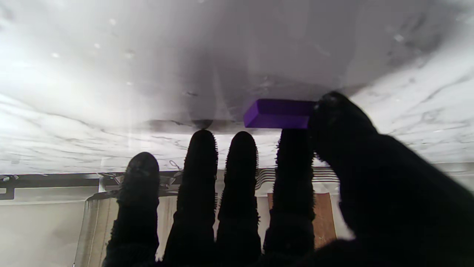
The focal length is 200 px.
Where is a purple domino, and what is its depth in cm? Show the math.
Position in the image: (272, 113)
Edges: (279, 99), (279, 128)
Span in the image = 128 - 99 = 29 px
True span ≈ 1.4 cm
Distance = focal length * true span / span in the image = 200 * 1.4 / 29 = 9.7 cm
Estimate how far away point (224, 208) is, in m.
0.102
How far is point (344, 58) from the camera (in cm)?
6.1
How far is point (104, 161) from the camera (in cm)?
26.3
